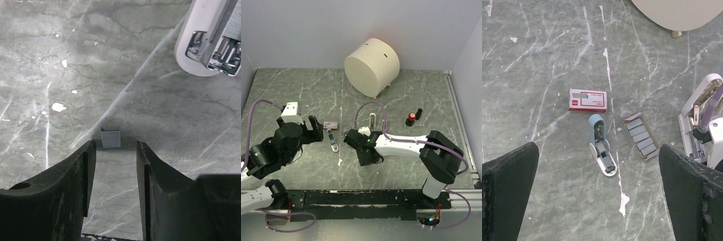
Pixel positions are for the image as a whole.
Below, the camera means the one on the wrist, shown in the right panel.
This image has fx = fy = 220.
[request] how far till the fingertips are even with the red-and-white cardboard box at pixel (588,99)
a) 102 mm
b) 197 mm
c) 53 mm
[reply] b
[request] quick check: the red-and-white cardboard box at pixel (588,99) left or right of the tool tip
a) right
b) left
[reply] b
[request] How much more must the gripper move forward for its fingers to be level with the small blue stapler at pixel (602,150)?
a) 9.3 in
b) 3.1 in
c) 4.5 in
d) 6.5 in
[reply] c
